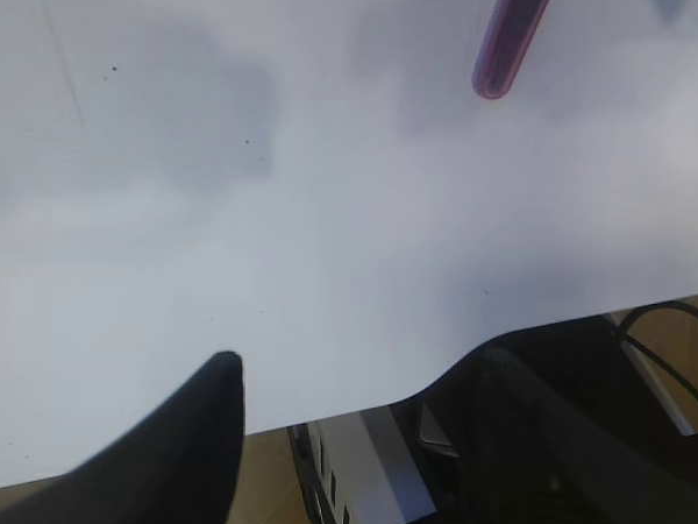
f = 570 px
range to point column 492, row 426: 0.11 m
point column 178, row 264 distance from viewpoint: 0.23 m
point column 531, row 325/point column 118, row 474 closer to camera: Point column 118, row 474
point column 118, row 474 → point column 531, row 325 length: 0.22 m
point column 399, row 47 camera distance: 0.22 m
